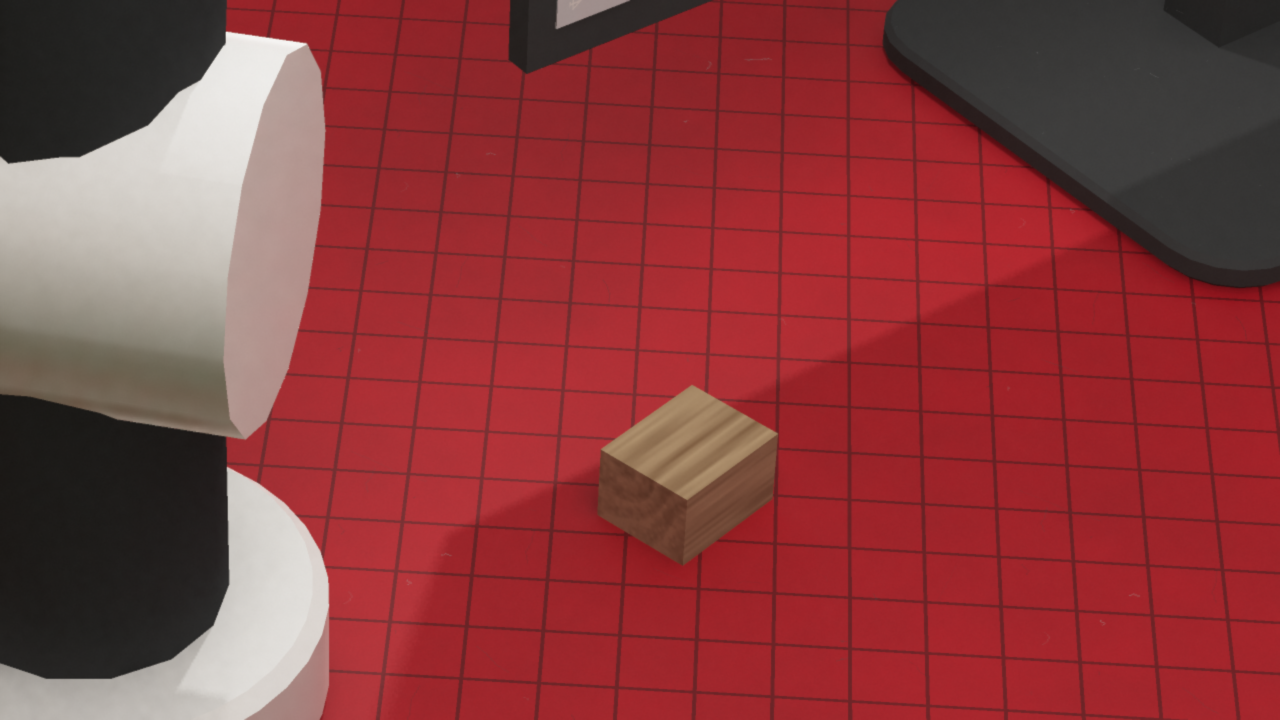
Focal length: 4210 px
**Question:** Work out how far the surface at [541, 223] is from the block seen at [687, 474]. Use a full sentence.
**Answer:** The direct distance between the surface at [541, 223] and the block seen at [687, 474] works out to 15 centimeters.

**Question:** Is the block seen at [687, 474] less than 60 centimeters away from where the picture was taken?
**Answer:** No.

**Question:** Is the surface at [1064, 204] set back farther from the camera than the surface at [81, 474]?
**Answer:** Yes.

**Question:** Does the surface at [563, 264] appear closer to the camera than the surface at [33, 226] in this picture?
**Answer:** No.

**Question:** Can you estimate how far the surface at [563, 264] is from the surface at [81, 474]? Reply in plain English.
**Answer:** Straight-line distance, the surface at [81, 474] to the surface at [563, 264]: 27 centimeters.

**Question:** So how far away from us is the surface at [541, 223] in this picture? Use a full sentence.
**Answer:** The estimated depth of the surface at [541, 223] from the camera is 124 centimeters.

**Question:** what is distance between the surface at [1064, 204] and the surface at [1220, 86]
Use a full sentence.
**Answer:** As the crow flies, the surface at [1064, 204] to the surface at [1220, 86] is 7 centimeters.

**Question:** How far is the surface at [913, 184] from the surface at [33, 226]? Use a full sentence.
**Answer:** From the surface at [913, 184] to the surface at [33, 226] it is 39 centimeters.

